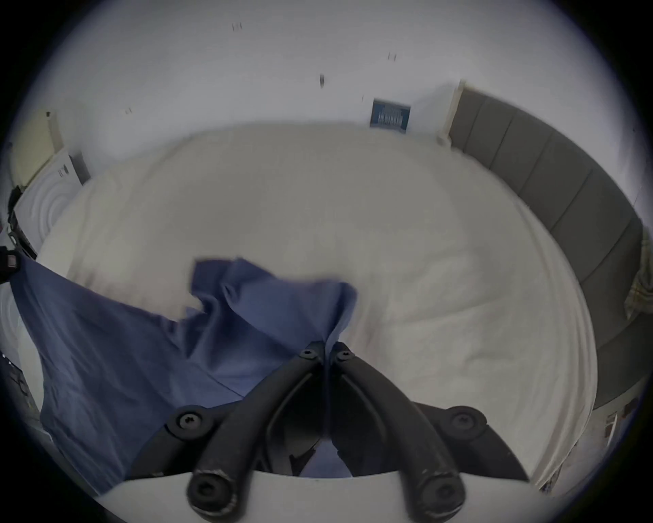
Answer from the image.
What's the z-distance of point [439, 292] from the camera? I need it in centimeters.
20.2 cm

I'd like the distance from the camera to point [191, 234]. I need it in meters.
0.235 m

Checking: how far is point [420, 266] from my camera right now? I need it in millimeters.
223 mm

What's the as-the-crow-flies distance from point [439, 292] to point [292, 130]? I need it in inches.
24.7 in

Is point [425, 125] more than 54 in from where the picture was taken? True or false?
false

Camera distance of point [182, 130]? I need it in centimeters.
59.9 cm

